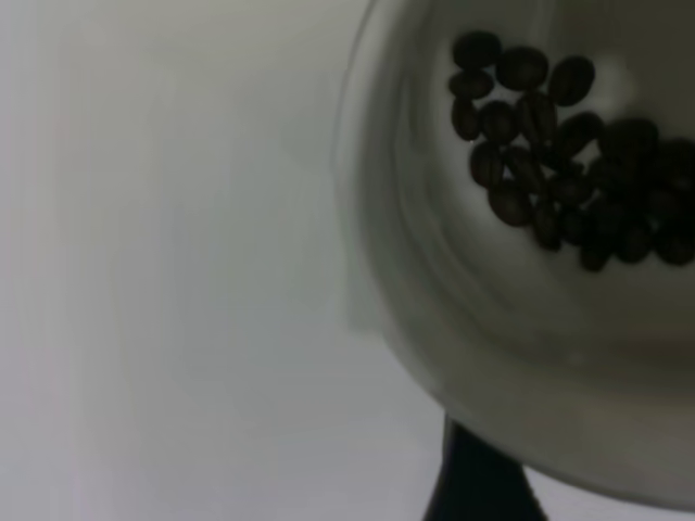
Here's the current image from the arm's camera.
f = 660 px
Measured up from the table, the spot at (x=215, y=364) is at 0.0 in.
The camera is 6.9 in above the table.
